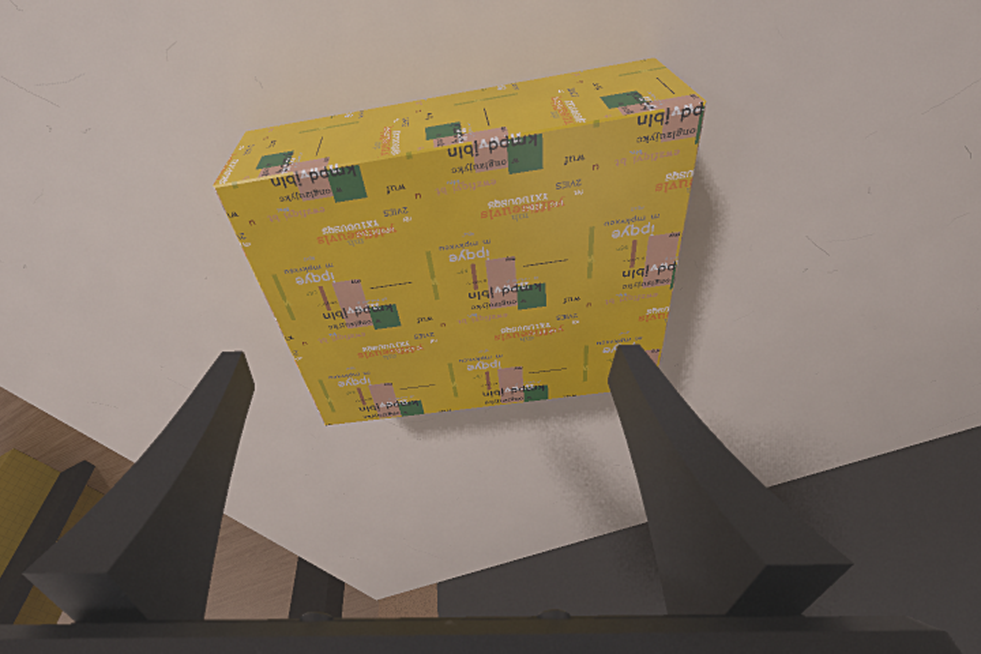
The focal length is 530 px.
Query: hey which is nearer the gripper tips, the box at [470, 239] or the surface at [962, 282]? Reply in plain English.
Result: It's the box.
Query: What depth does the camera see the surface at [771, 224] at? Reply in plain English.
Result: Roughly 284 mm.
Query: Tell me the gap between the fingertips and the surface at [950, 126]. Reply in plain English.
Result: Approximately 289 mm.
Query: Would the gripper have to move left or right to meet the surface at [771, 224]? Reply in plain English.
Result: Hmm, right.
